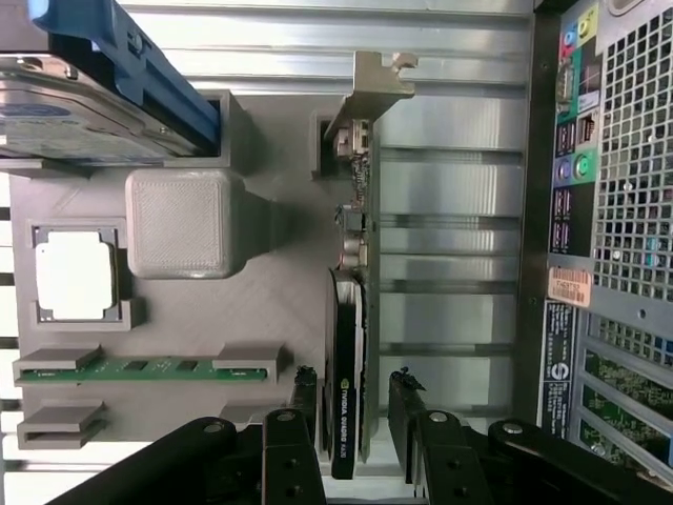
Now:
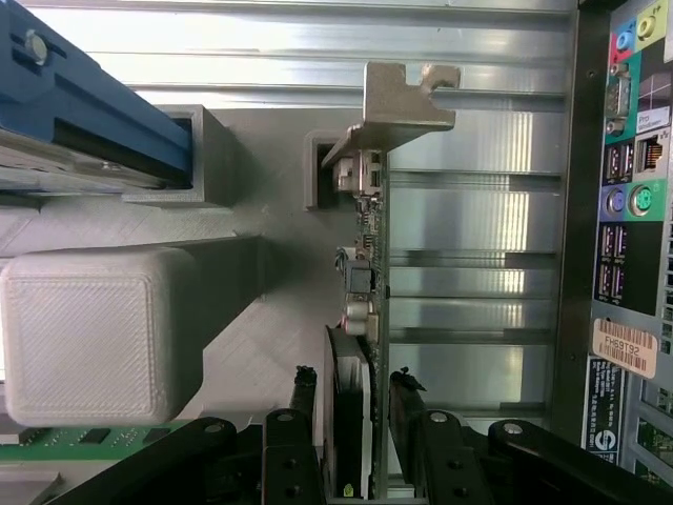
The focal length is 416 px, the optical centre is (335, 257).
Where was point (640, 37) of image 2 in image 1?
[580, 35]
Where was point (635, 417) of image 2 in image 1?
[583, 349]
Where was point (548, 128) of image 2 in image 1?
[512, 112]
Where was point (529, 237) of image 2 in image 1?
[497, 203]
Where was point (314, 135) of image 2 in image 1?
[318, 113]
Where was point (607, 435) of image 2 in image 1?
[561, 366]
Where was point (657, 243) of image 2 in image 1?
[591, 199]
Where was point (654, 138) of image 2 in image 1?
[589, 116]
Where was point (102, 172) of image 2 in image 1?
[159, 136]
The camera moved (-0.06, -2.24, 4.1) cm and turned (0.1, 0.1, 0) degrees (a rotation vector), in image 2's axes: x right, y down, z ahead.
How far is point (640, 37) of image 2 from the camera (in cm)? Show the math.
Match in image 1: (580, 35)
Lens distortion: small
With the camera's turn undone = (580, 35) rotated by (-0.1, -0.1, 0) degrees = (579, 36)
Parallax in x = 579 − 640 = -61 px
Pixels from centre = 579 − 335 = 244 px
Depth = (focal length × move right − pixels from centre × move ahead) ÷ parallax = (416 × (-0.06) − 244 × 4.1) ÷ (-61) = (-24.96 − 1000.4) ÷ (-61) = -1025.36 ÷ (-61) = 16.8 cm
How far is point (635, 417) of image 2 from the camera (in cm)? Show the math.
Match in image 1: (583, 349)
Lens distortion: small
With the camera's turn undone = (583, 349) rotated by (-0.1, -0.1, 0) degrees = (582, 350)
Parallax in y = 350 − 417 = -67 px
Pixels from centre = 350 − 257 = 93 px
Depth = (focal length × move down − pixels from centre × move ahead) ÷ parallax = (416 × (-2.24) − 93 × 4.1) ÷ (-67) = (-931.84 − 381.3) ÷ (-67) = -1313.14 ÷ (-67) = 19.6 cm
